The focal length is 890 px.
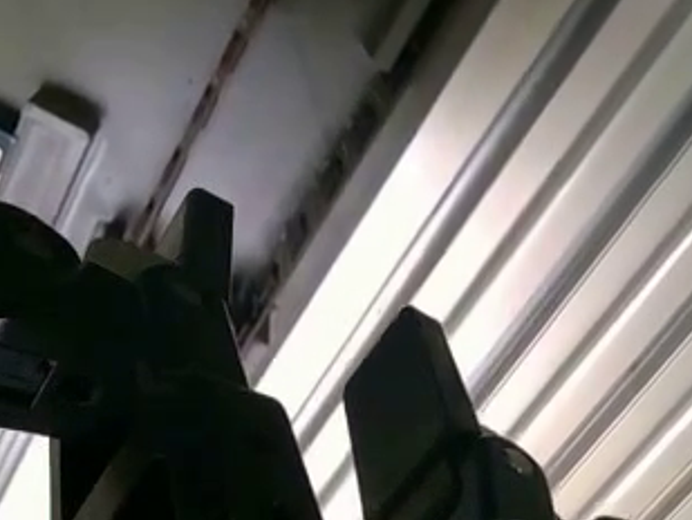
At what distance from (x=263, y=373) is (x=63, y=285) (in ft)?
0.537

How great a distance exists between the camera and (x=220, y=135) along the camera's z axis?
225mm

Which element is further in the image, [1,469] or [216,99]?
[1,469]

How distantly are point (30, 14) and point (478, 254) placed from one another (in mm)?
134

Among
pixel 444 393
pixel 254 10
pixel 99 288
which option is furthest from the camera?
pixel 254 10

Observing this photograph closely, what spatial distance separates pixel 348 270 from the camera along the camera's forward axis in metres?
0.252

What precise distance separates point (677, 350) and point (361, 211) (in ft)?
0.355

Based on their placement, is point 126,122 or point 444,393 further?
point 126,122

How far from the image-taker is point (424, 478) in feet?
0.417

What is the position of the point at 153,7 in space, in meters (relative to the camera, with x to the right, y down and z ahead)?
(-0.046, -0.060, 0.212)

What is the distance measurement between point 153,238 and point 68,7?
61mm

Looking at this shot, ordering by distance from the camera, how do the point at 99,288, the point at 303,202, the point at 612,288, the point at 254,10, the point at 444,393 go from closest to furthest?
the point at 99,288 < the point at 444,393 < the point at 254,10 < the point at 303,202 < the point at 612,288

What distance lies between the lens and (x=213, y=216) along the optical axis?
13.6 cm

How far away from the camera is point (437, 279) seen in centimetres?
25.7

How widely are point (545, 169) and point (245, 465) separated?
0.179 m

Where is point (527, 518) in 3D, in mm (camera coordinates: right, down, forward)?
(22, 31, 107)

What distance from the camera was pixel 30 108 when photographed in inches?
8.29

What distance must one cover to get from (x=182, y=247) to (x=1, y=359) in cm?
4.0

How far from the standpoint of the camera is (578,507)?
295 mm

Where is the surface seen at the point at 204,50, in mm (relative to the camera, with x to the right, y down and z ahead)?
(-35, -51, 217)

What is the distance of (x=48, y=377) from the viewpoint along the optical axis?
96mm

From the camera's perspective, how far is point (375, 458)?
0.457 ft

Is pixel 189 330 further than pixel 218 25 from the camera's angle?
No
